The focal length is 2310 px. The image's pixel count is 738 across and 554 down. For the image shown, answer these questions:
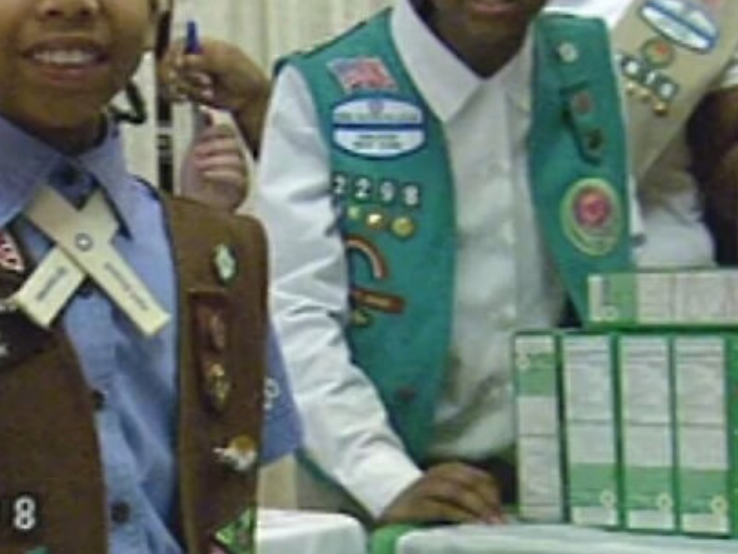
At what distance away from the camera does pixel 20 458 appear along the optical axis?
1201 millimetres

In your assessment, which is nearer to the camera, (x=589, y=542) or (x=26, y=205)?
(x=26, y=205)

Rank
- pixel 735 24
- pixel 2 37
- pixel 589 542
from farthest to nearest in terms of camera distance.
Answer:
pixel 735 24
pixel 589 542
pixel 2 37

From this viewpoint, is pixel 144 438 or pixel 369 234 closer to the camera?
pixel 144 438

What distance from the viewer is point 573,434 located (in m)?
2.09

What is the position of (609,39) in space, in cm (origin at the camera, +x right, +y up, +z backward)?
(23, 23, -227)

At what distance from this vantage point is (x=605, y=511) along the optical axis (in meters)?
2.08

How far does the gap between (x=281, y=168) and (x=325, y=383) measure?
0.69 feet

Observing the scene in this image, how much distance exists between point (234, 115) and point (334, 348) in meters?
0.40

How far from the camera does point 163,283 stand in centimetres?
133

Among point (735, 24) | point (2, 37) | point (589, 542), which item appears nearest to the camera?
point (2, 37)

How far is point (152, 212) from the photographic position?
1.36 meters

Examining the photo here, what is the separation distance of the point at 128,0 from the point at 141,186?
152 millimetres

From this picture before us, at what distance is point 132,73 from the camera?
1277 millimetres

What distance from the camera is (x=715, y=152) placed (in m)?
2.43

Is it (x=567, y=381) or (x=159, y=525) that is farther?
(x=567, y=381)

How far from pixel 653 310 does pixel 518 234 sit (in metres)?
0.18

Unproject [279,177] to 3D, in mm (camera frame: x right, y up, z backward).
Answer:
(-82, 91, -2131)

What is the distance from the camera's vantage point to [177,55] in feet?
7.90

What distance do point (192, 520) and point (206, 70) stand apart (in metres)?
1.10

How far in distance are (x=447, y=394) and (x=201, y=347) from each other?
0.89m

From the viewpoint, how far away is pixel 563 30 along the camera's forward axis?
223cm

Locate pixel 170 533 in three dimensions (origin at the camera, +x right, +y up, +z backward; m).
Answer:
(-0.11, -0.14, -1.29)
